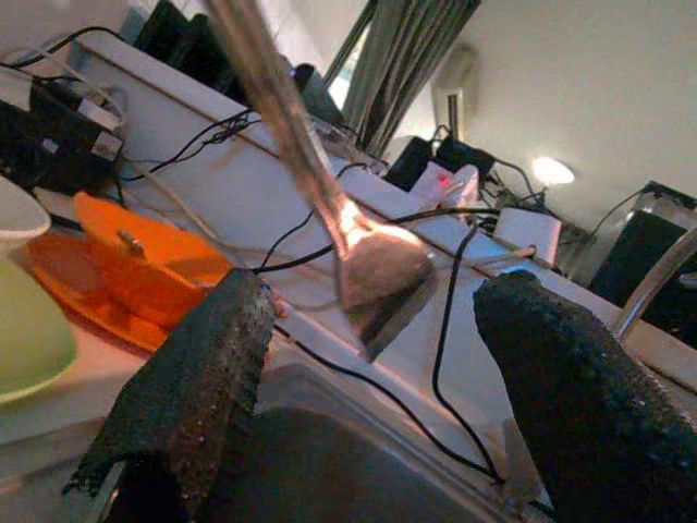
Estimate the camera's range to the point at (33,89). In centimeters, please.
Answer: 55.6cm.
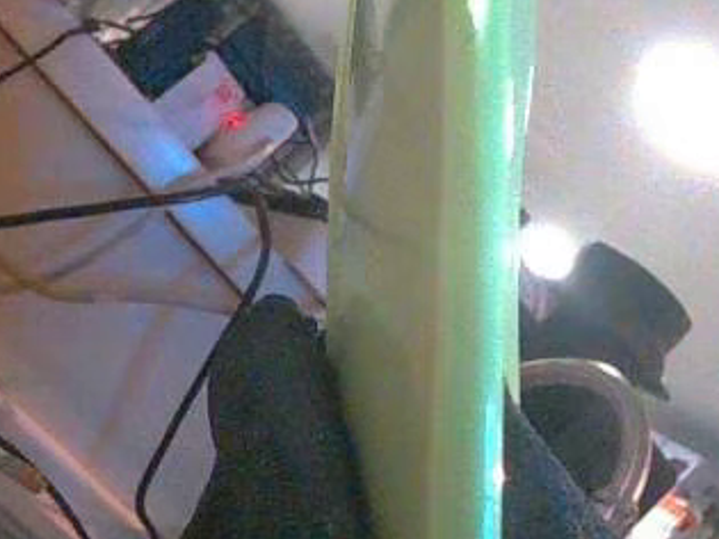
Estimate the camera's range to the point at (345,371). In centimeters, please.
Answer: 7.8cm.
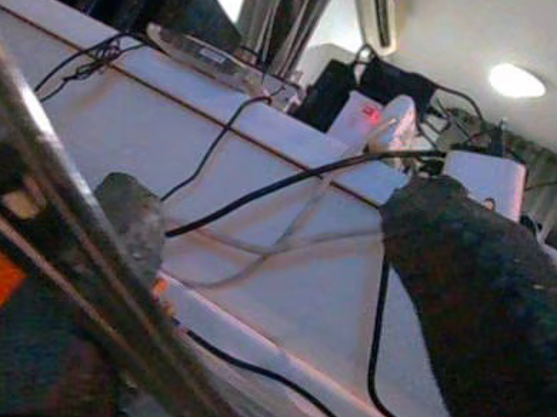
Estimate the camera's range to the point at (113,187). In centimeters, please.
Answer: 9.6cm.
